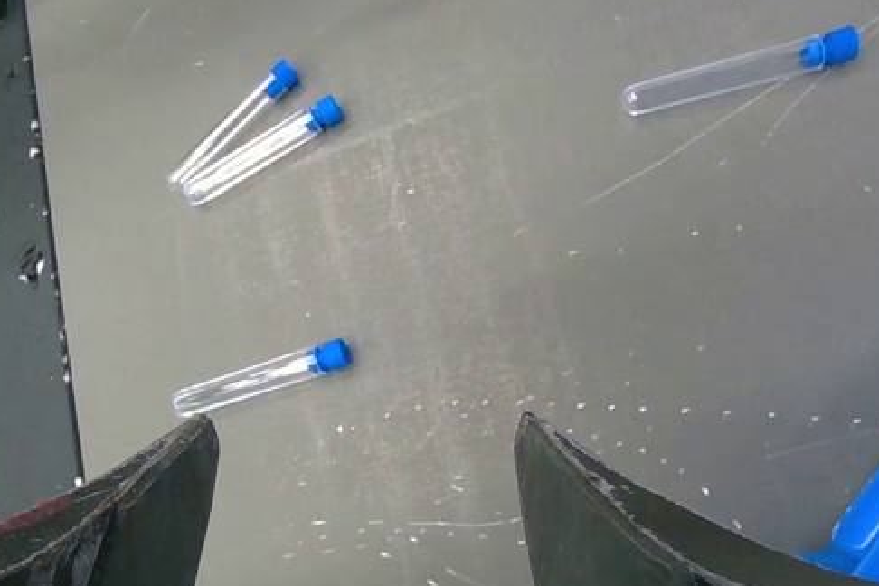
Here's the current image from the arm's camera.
[request] Taking the blue-capped test tube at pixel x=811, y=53 as the fixed target, in which direction, right or left, must the small vial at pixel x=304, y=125 travel within the frame?
[reply] right
[request] Would advancing the gripper 0.1 m along its pointing direction carry the fingertips beyond the point level with the blue-capped test tube?
[reply] no
